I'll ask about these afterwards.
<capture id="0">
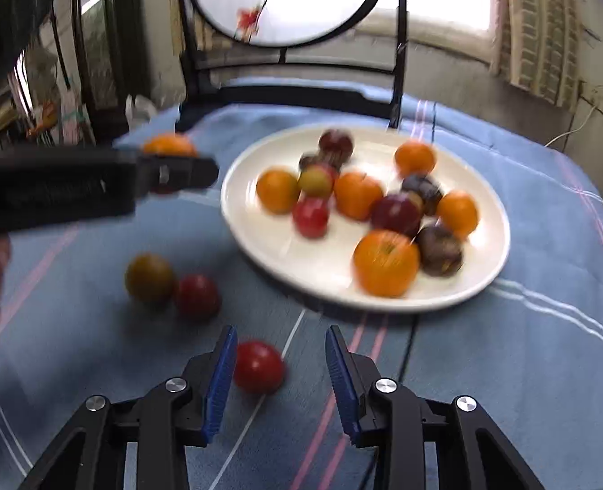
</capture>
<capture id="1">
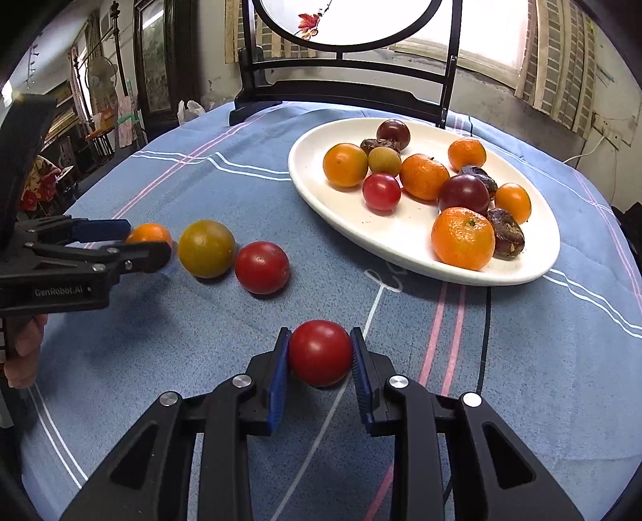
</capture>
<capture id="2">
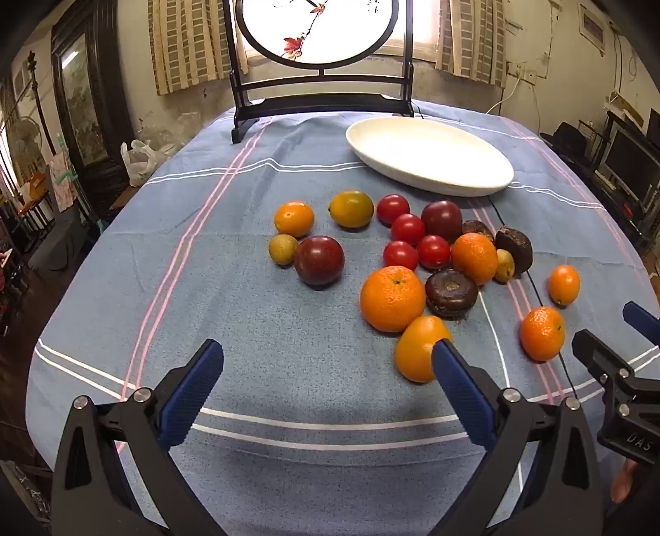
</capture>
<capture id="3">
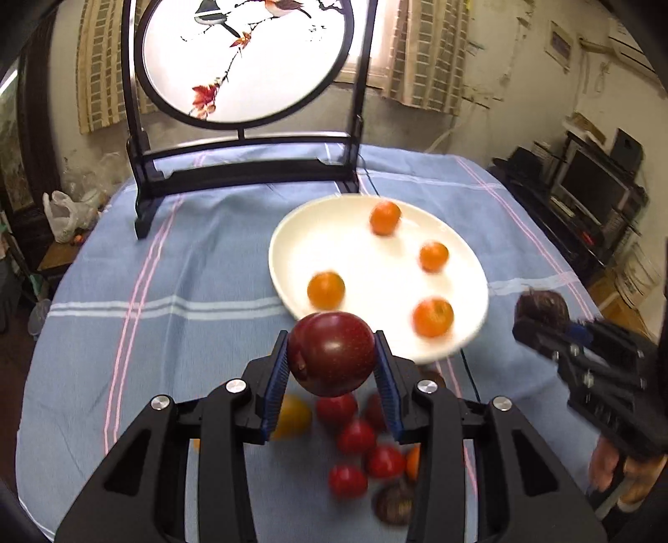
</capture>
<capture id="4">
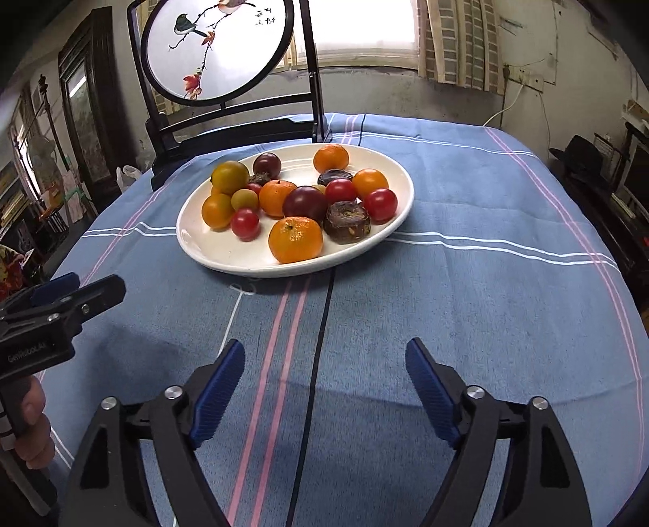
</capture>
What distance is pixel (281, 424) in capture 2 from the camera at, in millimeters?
135 millimeters.

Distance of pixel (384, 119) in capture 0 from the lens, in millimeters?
358 millimeters.

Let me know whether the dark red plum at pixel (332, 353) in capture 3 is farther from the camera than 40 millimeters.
Yes.

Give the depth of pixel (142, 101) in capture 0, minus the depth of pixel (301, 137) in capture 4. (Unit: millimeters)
576 millimeters.

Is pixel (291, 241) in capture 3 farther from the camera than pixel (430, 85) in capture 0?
No.

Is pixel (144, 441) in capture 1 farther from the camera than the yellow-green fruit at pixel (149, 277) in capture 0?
No.

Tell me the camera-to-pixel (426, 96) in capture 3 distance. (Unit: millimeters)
728 millimeters.

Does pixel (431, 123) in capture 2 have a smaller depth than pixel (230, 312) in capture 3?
No.

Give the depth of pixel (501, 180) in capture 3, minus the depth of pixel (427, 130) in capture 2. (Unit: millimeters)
698 millimeters.

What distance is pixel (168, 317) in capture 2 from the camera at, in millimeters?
186 millimeters.

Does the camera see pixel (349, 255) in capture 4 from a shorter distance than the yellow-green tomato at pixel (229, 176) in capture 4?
Yes.

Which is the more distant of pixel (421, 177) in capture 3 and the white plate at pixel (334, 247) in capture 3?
Pixel (421, 177) in capture 3.

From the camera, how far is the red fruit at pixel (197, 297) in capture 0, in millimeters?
164 millimeters.

